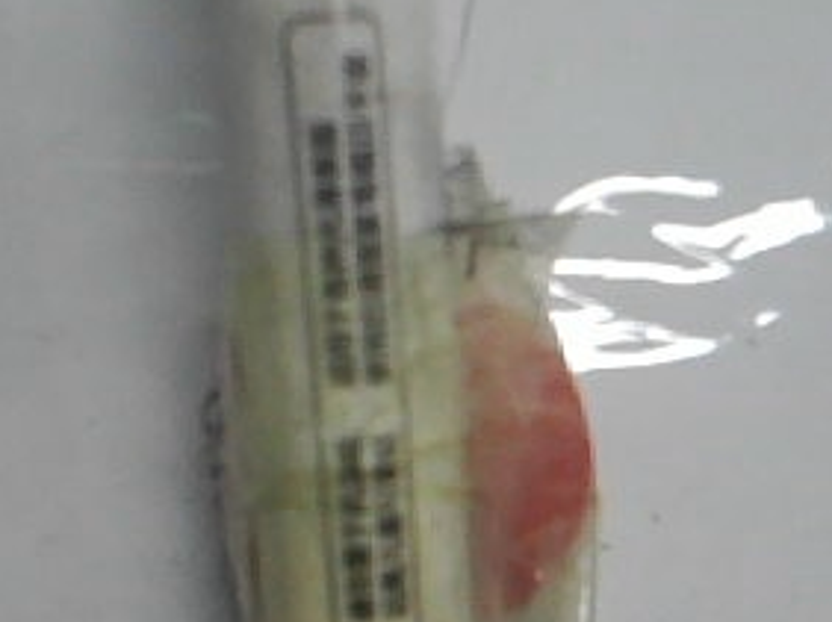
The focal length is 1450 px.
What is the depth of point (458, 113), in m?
0.121
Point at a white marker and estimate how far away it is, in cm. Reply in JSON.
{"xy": [343, 390], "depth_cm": 9.8}
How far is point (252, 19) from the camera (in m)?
0.095
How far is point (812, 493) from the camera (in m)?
0.131
